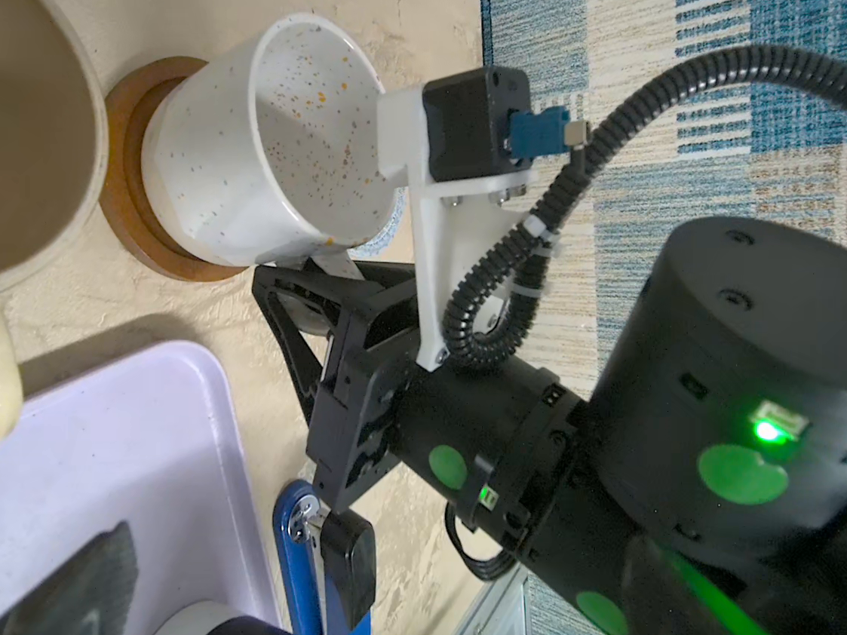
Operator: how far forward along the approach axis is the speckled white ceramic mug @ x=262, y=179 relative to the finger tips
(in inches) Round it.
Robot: 5 in
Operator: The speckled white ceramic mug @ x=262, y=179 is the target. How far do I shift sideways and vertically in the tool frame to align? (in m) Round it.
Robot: left by 0.04 m; up by 0.04 m
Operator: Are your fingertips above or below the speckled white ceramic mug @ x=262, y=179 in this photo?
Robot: below
